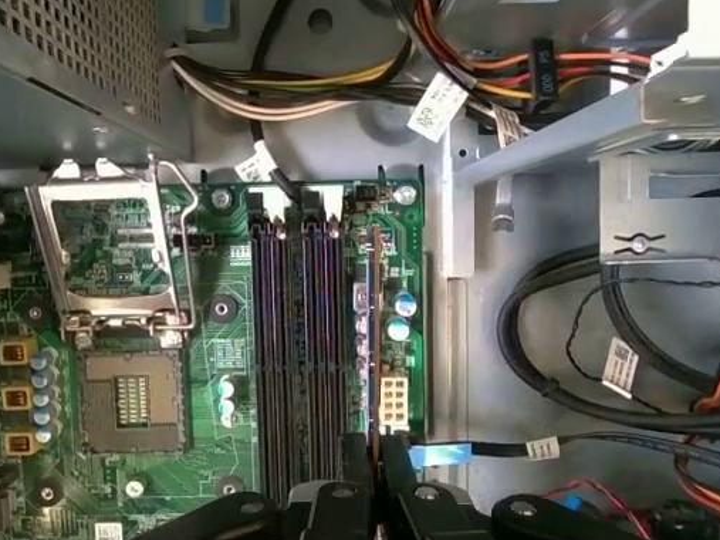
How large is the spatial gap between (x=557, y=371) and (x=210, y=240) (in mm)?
156

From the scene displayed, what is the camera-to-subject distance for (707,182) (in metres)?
0.185

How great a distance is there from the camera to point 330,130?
0.750 feet

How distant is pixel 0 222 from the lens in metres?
0.204

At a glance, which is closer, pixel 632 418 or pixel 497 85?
pixel 497 85

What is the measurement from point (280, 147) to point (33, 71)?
0.418 feet

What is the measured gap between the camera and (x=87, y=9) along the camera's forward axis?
5.07 inches

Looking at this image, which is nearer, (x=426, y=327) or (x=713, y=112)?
(x=713, y=112)

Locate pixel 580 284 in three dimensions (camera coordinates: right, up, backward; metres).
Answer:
(0.094, -0.006, -0.244)

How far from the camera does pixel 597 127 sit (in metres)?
0.105

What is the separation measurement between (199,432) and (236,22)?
6.54 inches

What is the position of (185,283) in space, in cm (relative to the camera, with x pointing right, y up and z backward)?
(-6.8, -0.5, -21.6)

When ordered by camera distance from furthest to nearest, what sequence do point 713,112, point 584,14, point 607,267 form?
point 607,267 → point 584,14 → point 713,112

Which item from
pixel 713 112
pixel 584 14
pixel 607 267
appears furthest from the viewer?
pixel 607 267

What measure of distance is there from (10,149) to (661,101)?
183 millimetres

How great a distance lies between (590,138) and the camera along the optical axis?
109mm

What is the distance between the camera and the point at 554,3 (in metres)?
0.170

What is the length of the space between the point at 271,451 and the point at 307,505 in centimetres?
11.1

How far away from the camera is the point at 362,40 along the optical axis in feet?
0.743

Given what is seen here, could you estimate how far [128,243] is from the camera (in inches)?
8.54

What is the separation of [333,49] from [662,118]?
0.155 meters

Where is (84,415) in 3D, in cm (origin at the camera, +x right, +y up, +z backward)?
(-11.1, -5.9, -21.9)
